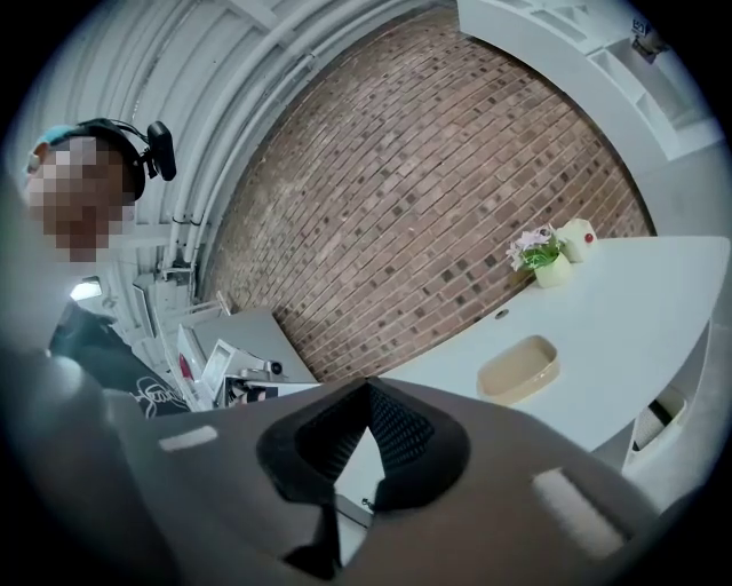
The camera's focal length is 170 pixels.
- How far away does the spot at pixel (370,184) sit from the point where this was shot in centimetres? Roughly is fine.
= 72
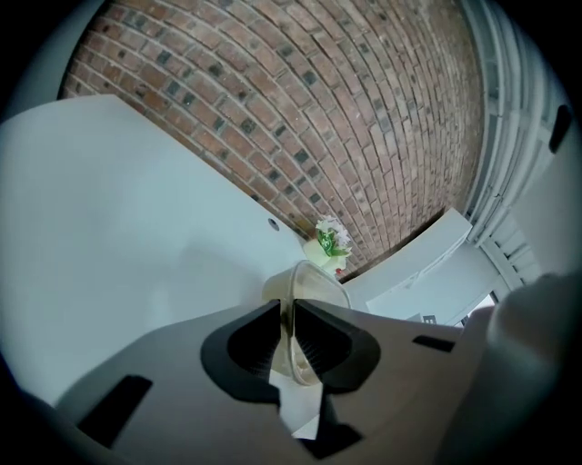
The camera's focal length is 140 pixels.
- How far away does the spot at pixel (240,227) sit from the point where this was shot in centimetres? Roughly is fine.
= 33
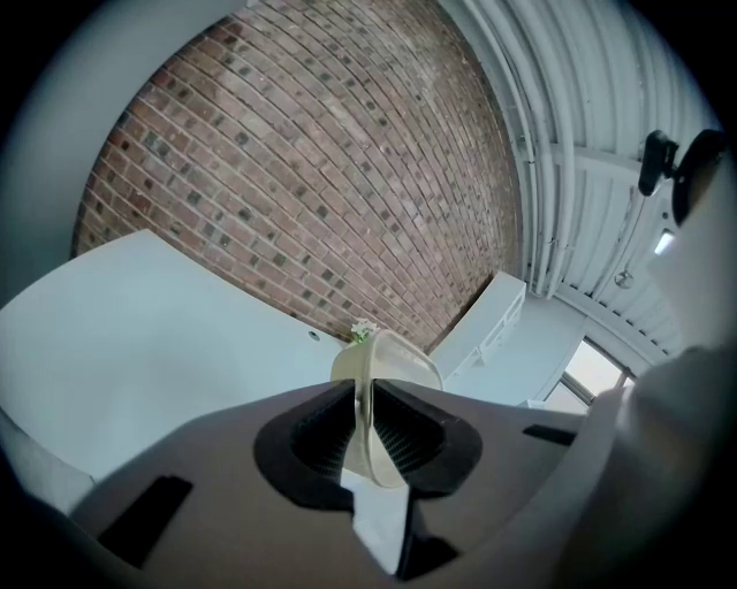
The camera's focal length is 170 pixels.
- How far away does the spot at pixel (507,254) sit from the point where this was shot in centimetres? Roughly is fine.
= 138
